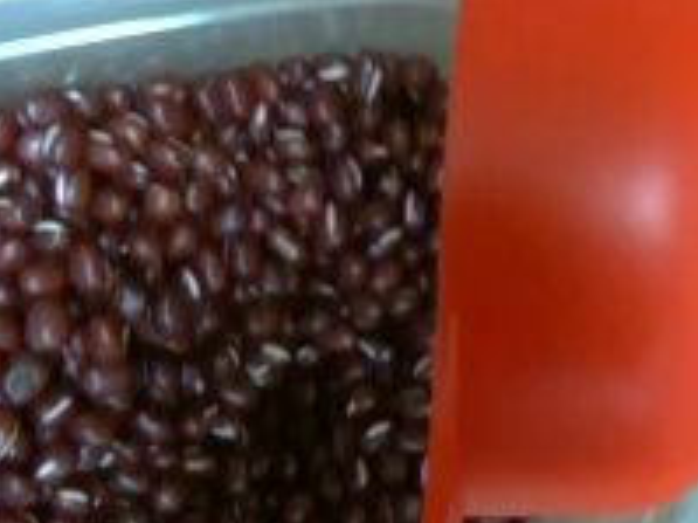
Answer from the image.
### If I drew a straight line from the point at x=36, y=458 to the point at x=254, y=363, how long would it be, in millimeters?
about 35 millimeters

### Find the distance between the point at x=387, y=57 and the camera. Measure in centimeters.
about 18.3 centimeters

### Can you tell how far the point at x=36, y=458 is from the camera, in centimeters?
about 17.3 centimeters

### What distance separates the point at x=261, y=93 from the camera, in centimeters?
about 18.2 centimeters

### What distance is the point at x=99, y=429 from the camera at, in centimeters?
about 17.4 centimeters

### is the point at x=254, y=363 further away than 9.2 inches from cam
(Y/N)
N

